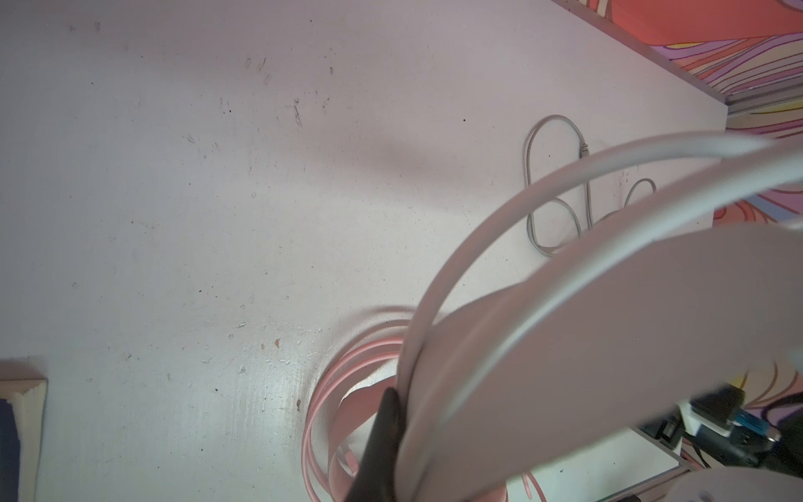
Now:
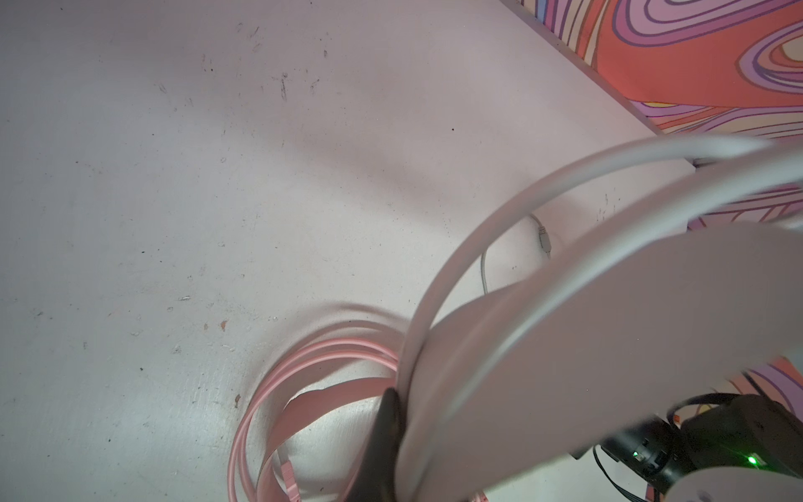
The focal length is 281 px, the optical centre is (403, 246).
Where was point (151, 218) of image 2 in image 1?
[201, 260]
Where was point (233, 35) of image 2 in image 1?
[243, 72]
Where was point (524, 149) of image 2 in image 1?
[538, 125]
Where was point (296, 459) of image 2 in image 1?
[355, 447]
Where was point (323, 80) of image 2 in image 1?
[333, 98]
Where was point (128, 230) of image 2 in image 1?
[184, 274]
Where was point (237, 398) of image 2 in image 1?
[298, 402]
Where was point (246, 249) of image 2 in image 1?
[286, 272]
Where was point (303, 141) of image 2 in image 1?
[322, 162]
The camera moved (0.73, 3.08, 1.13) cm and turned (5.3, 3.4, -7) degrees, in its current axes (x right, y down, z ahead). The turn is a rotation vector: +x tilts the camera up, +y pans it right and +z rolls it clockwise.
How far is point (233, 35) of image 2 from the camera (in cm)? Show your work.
Match in image 1: (243, 72)
Lens distortion: small, but non-square pixels can throw off triangulation
Estimated depth ~ 23.2 cm
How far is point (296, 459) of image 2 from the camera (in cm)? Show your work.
Match in image 1: (355, 447)
Lens distortion: small, but non-square pixels can throw off triangulation
Estimated depth ~ 26.9 cm
